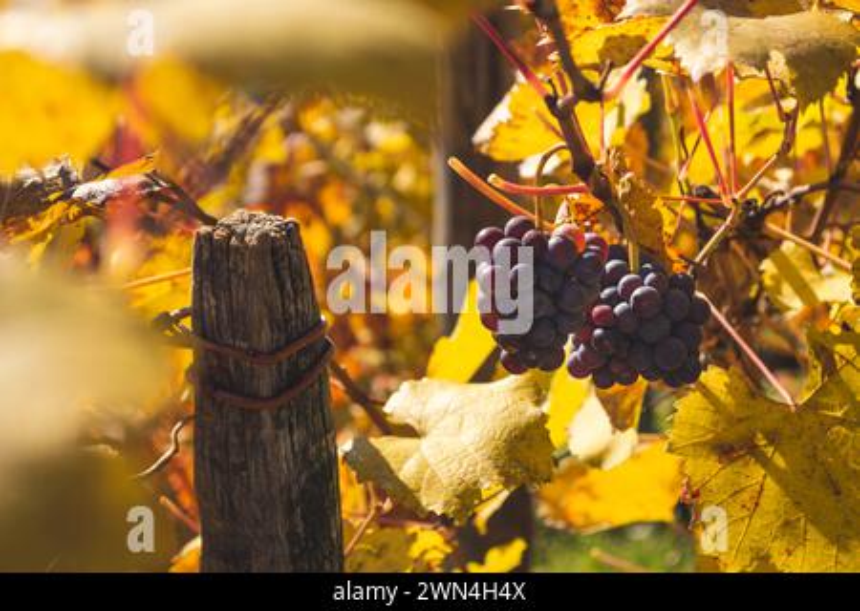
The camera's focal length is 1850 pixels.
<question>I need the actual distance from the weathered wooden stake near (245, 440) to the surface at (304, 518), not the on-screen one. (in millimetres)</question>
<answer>58 mm</answer>
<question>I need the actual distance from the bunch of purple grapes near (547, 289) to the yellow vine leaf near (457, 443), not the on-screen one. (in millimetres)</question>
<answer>127 mm</answer>
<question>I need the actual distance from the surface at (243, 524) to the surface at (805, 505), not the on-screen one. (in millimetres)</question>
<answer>364 mm</answer>
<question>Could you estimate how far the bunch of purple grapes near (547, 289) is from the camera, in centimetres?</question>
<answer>112.4 cm</answer>
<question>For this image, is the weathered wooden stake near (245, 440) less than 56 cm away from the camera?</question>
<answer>No</answer>
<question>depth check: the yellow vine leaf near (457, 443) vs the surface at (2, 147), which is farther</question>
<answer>The yellow vine leaf near (457, 443)</answer>
